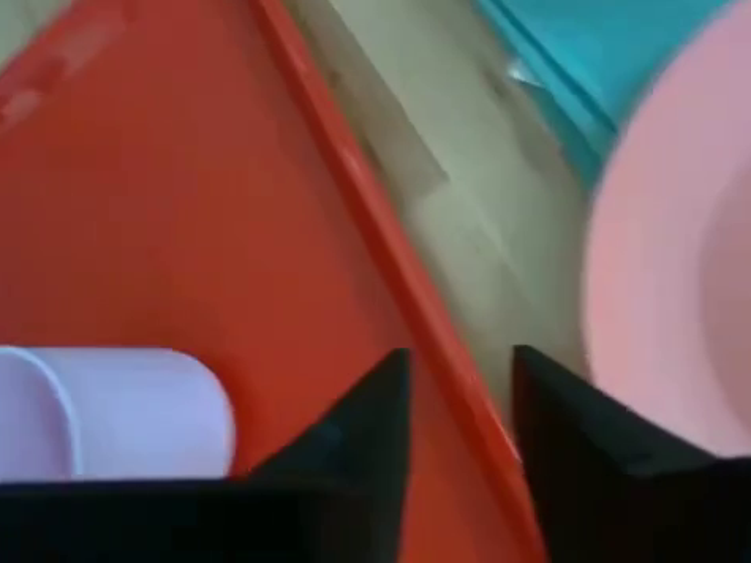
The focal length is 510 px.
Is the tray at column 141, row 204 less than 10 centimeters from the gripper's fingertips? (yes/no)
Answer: no
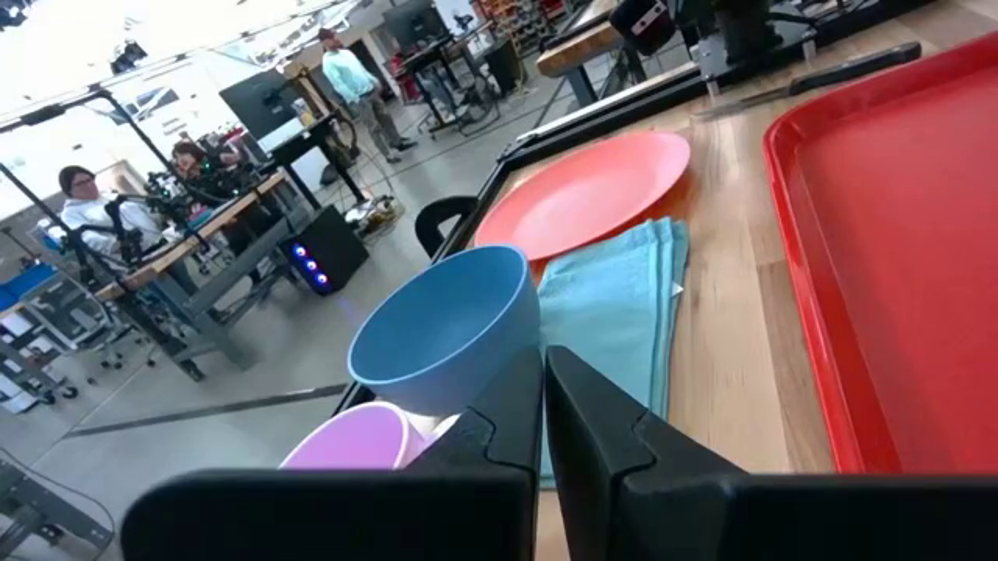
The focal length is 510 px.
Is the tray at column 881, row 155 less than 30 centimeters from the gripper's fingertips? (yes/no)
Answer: no
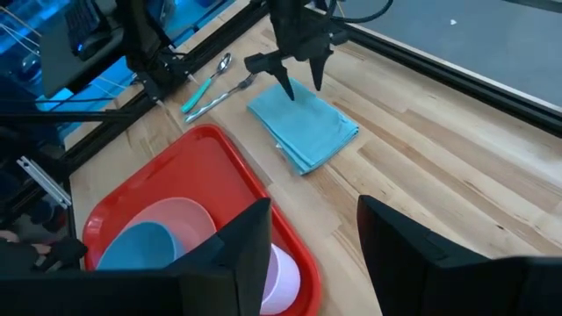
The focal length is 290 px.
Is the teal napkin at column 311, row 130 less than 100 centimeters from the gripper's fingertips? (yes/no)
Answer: yes
